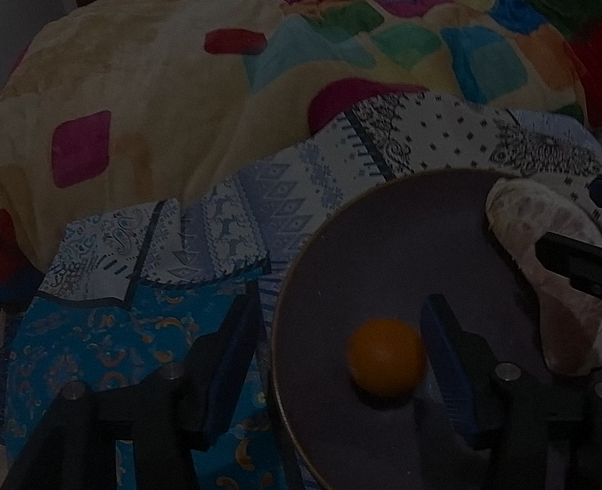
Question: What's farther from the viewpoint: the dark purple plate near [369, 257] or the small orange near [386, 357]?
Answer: dark purple plate

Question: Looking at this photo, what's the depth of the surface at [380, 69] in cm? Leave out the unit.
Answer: 34.2

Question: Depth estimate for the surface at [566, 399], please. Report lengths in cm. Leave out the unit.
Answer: 6.0

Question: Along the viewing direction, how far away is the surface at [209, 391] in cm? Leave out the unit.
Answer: 7.8

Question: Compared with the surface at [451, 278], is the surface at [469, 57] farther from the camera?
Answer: Yes.

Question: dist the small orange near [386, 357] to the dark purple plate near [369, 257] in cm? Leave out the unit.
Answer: 6.1

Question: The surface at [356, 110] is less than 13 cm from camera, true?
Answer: No.

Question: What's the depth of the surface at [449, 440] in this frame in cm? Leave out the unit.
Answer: 12.6

